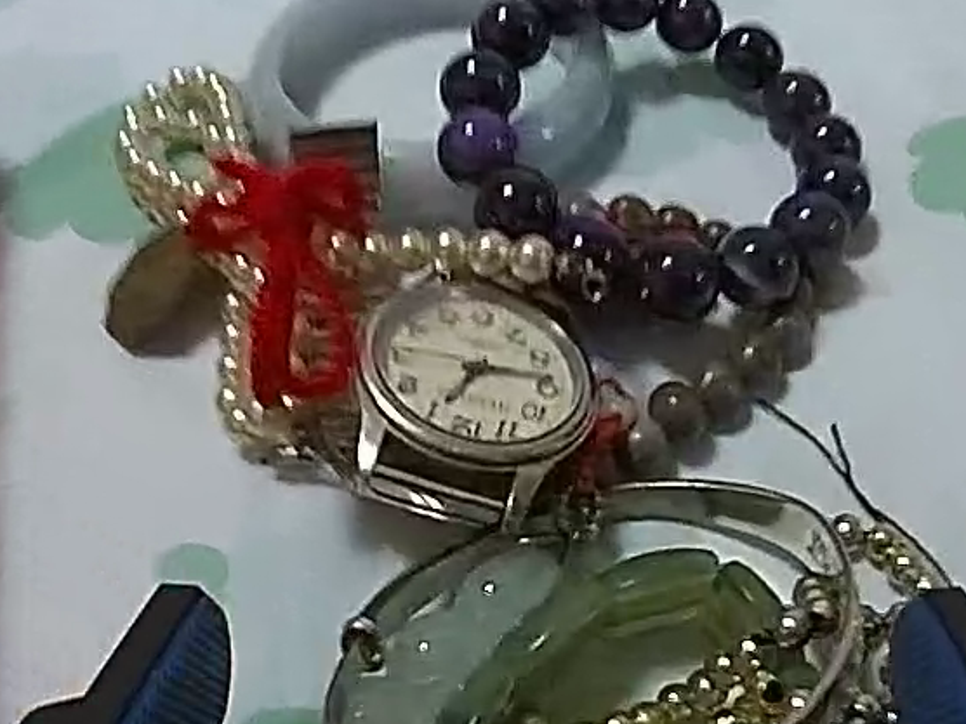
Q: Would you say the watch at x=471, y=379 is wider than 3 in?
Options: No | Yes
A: No
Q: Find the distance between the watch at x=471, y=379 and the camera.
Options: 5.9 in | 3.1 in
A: 5.9 in
